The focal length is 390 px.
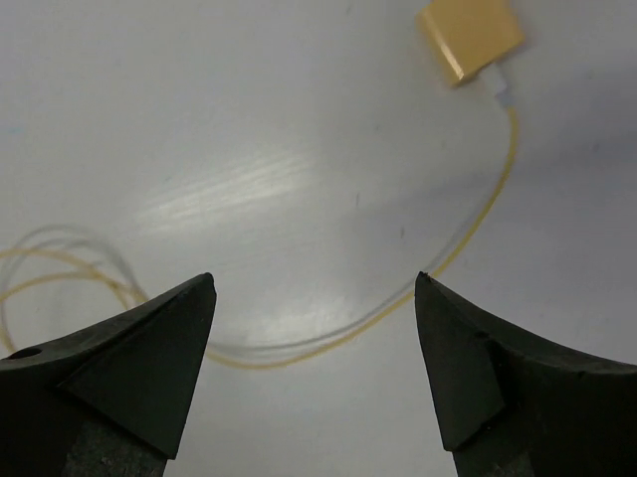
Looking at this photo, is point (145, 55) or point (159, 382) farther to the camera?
point (145, 55)

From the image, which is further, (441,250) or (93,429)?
(441,250)

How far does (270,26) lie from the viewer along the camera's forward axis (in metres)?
0.24

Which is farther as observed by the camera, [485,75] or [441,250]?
[441,250]

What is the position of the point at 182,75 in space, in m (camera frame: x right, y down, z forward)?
(-0.093, -0.105, 0.252)

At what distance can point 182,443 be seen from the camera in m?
0.31

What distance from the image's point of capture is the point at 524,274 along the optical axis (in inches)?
9.61

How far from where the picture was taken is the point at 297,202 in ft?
0.85

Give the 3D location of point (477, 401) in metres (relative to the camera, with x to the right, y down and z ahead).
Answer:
(0.033, 0.037, 0.086)

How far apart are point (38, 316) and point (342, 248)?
25.4cm

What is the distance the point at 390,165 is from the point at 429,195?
0.100 ft

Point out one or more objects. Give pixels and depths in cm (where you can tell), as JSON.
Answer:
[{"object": "yellow cable", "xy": [482, 218]}, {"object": "short white connector", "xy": [497, 89], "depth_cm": 22.5}]

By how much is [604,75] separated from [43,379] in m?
0.28

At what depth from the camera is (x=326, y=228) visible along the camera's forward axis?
0.26 m

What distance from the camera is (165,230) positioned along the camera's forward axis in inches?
10.90

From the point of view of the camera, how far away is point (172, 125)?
0.854 feet

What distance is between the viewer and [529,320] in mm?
249

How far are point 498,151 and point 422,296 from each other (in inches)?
5.45
